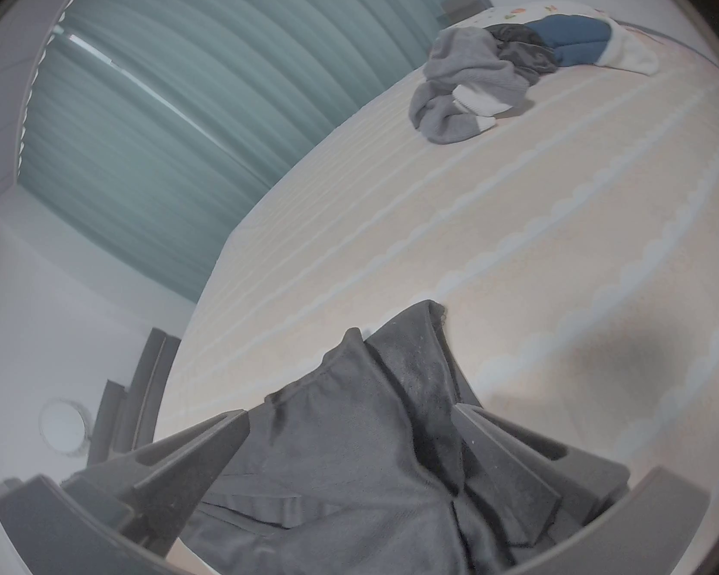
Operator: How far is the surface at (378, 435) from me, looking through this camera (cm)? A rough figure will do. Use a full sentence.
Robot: The estimated depth of the surface at (378, 435) from the camera is 14 centimetres.
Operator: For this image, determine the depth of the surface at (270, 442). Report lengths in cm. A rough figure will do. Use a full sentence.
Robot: The distance from the camera to the surface at (270, 442) is 19 centimetres.
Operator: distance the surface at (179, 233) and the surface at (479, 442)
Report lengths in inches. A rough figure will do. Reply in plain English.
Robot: Straight-line distance, the surface at (179, 233) to the surface at (479, 442): 90 inches.
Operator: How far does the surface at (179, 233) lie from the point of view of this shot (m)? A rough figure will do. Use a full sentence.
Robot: Measured from the camera, the surface at (179, 233) is 1.59 metres away.
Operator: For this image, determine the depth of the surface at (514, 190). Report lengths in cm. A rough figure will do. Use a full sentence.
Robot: The surface at (514, 190) is at a depth of 18 centimetres.
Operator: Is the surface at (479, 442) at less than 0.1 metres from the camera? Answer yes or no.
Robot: Yes.
